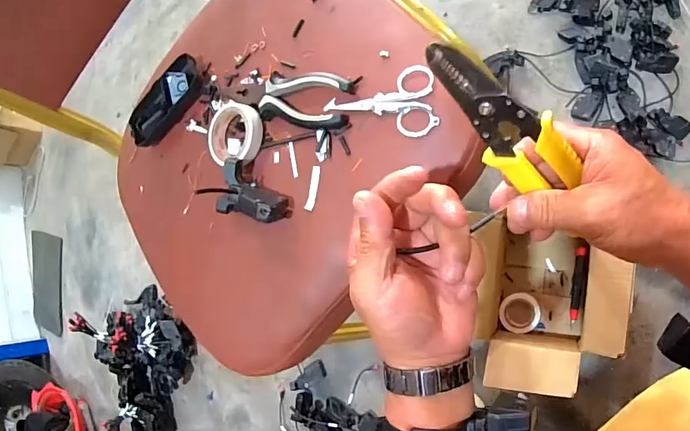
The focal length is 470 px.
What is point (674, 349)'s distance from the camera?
0.802 ft

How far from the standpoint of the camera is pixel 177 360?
3.373 ft

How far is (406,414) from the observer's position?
0.959 ft

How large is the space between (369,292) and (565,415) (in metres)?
0.633

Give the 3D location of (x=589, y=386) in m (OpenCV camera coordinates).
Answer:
(0.402, 0.299, 0.676)

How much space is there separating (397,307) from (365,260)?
1.31 inches

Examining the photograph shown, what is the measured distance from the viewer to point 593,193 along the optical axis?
0.246 m

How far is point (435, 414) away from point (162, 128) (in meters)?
0.413

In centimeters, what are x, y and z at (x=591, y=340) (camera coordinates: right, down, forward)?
(35.3, 18.8, 59.8)

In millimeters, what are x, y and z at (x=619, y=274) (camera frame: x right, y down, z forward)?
(375, 83, 559)

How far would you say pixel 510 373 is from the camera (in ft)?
2.037

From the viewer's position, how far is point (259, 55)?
1.510ft

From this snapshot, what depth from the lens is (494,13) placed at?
0.796 m

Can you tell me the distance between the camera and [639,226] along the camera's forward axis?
22.7cm

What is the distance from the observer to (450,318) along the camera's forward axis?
0.292 meters
